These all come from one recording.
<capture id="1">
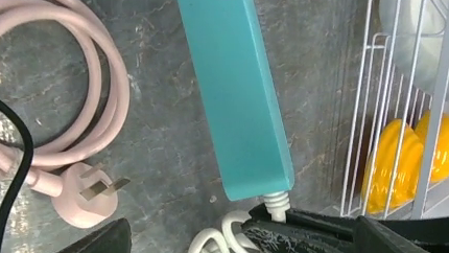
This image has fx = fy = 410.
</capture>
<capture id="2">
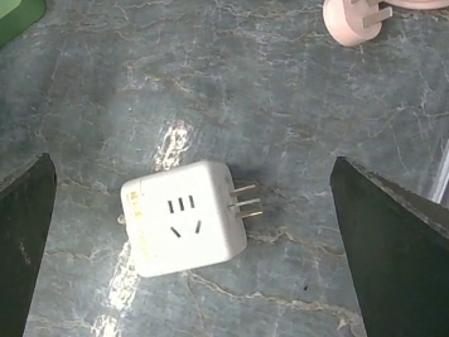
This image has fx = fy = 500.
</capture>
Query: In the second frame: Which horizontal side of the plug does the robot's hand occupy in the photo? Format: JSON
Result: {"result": "left"}
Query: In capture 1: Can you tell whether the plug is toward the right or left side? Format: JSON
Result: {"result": "left"}
